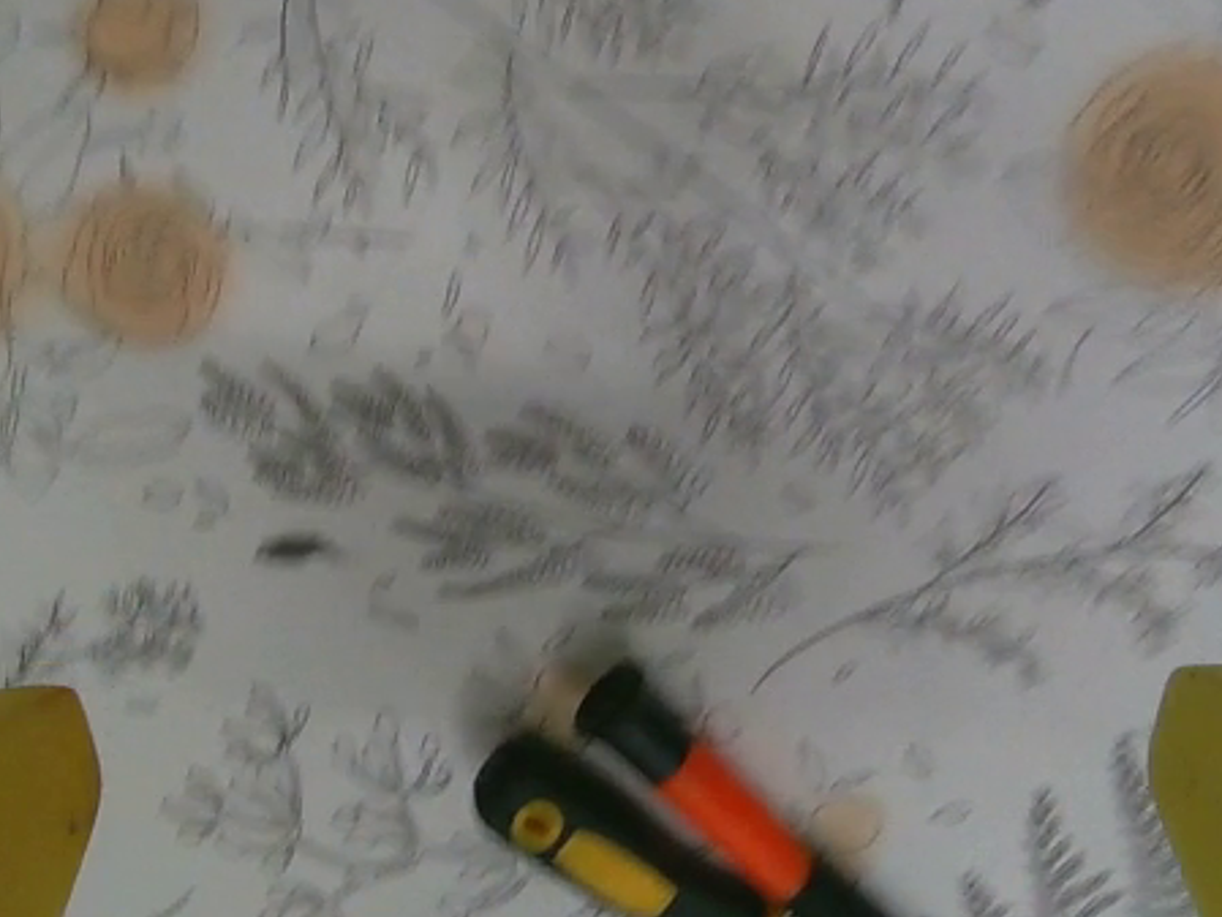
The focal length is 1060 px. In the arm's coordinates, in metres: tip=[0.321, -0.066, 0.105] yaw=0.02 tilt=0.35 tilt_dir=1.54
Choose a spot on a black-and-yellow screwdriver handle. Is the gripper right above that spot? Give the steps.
Black-and-yellow screwdriver handle: at (542, 795)
Going straight down, the gripper lands at: (610, 483)
Error right in the image ≈ -0.013 m
Error up in the image ≈ -0.051 m
Image right, in the arm's axes = (cos(yaw), sin(yaw)) = (cos(0.02), sin(0.02)) = (1.000, 0.020)
Image up, in the arm's axes = (-sin(yaw), cos(yaw)) = (-0.020, 1.000)
Move = error right × image right + error up × image up = -0.013 × (1.000, 0.020) + (-0.051) × (-0.020, 1.000) = (-0.012, -0.051) m
Goal = tip + move = (0.321, -0.066) + (-0.012, -0.051) = (0.309, -0.117) m
Distance to move = √((-0.012)² + (-0.051)²) = 0.052 m
Lined up (within 0.02 m)? 0.052 ≥ 0.02, so no
